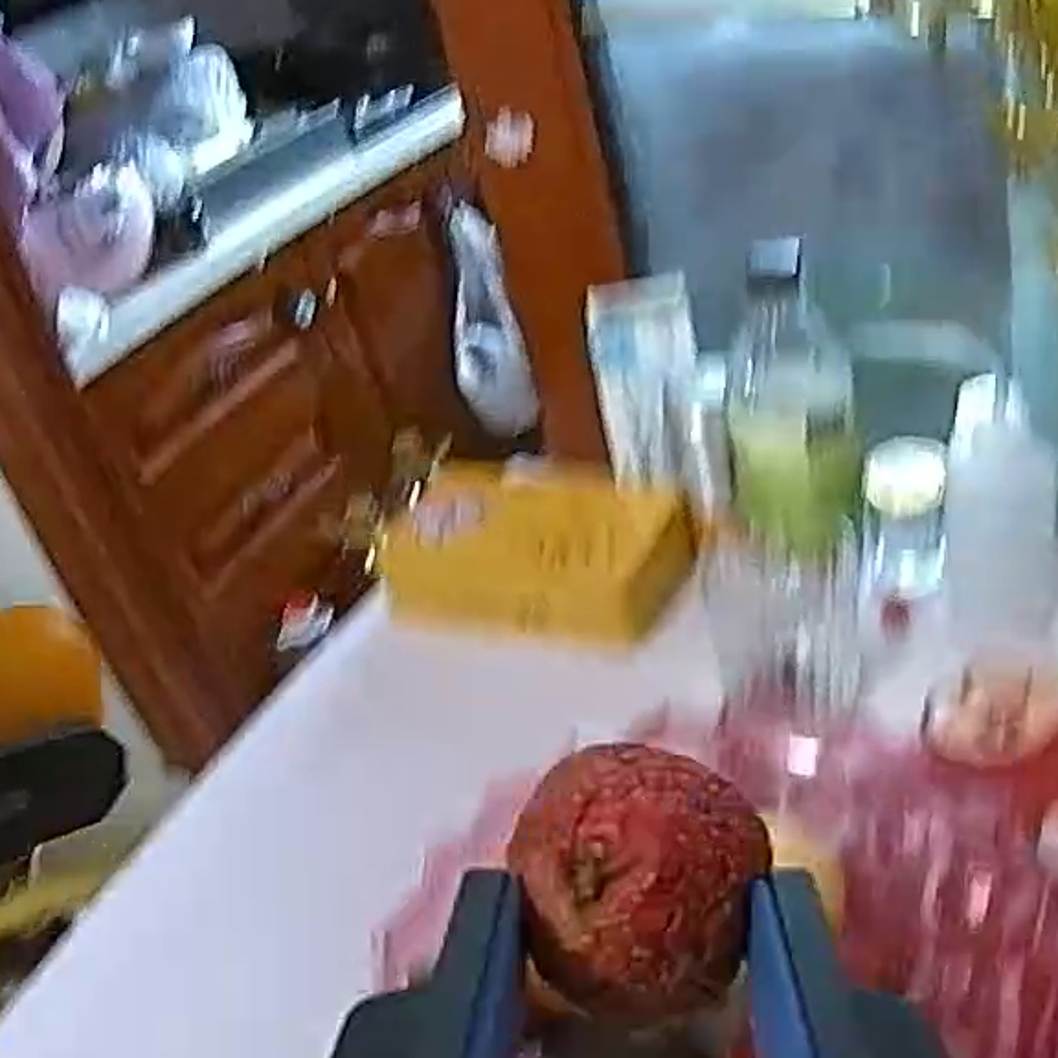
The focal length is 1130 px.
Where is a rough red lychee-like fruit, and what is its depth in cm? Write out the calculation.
Pixel: (634, 849)
Edges: (591, 1012), (668, 754)
Size in the image = sqrt((668 - 591)^2 + (1012 - 754)^2) = 269 px
True size: about 2.9 cm
Depth = focal length * true size / size in the image = 1130 * 2.9 / 269 = 12.2 cm
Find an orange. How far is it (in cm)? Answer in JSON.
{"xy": [22, 675], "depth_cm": 17.2}
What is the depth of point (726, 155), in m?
0.659
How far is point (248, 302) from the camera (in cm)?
151.6
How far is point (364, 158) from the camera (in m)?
1.697
